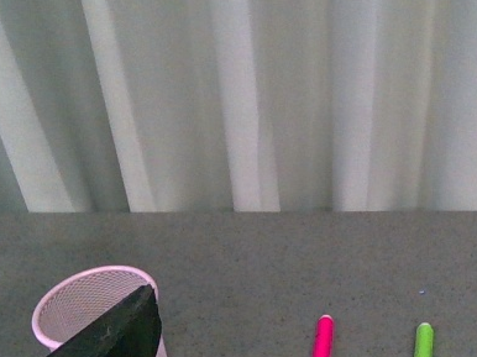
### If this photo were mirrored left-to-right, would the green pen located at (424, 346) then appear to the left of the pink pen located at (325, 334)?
yes

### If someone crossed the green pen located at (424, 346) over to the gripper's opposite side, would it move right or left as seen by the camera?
left

